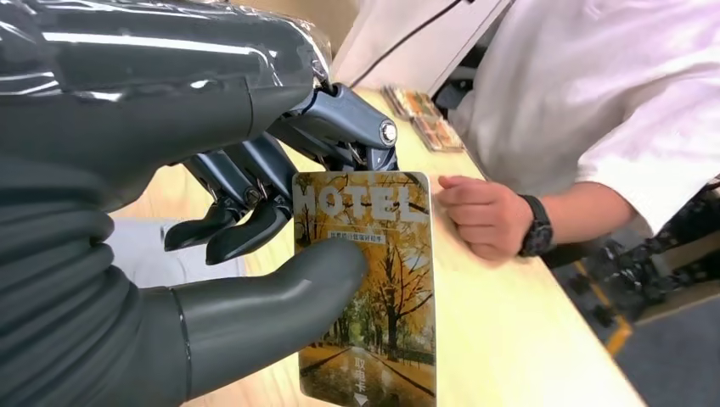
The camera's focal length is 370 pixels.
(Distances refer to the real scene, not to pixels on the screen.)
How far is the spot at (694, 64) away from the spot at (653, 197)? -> 18.0 centimeters
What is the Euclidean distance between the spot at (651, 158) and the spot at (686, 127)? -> 5.1 centimeters
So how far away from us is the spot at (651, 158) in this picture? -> 48.1 centimeters
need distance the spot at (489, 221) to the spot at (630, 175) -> 24.3 centimeters
